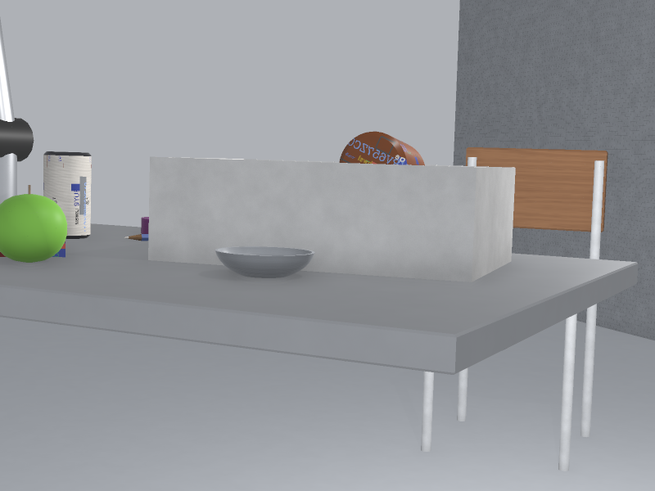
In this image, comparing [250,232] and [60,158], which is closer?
[250,232]

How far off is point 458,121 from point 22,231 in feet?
18.336

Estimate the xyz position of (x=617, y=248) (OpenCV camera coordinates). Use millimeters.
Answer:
(1424, 14, 5103)

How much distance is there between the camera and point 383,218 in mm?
1113

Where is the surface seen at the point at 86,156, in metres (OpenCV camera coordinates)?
(-0.340, -0.125, 1.468)

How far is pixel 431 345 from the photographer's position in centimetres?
76.2

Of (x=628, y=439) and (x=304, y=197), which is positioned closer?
(x=304, y=197)

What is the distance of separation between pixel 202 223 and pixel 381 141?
0.227m

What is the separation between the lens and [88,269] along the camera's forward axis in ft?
3.591

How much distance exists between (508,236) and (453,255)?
226 mm

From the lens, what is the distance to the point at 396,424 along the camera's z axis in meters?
3.174

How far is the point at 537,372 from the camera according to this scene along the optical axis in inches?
158.49

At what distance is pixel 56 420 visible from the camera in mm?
3099

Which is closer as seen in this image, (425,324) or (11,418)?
(425,324)

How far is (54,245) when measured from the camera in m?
1.131

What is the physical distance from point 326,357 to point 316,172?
371 mm

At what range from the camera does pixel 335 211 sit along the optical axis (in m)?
1.130
